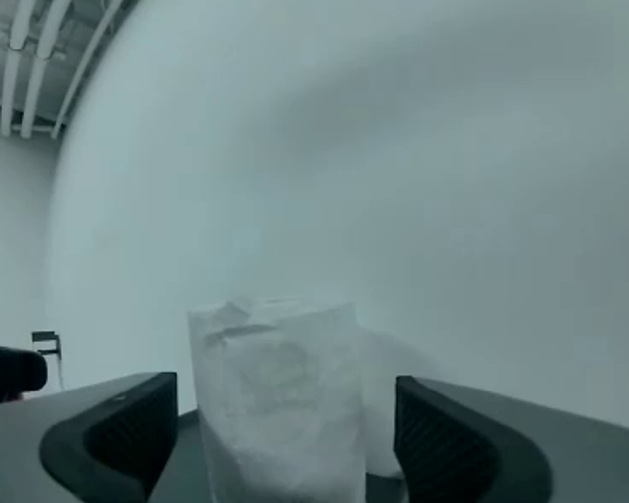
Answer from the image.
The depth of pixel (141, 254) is 275 mm.
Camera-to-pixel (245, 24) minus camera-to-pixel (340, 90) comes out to 67 mm.
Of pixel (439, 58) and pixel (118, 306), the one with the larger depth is pixel (118, 306).
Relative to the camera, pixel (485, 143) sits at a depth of 111 mm.
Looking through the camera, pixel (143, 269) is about 270 mm away.
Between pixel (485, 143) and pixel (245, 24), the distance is 277 mm.
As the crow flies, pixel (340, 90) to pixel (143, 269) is 283 mm.
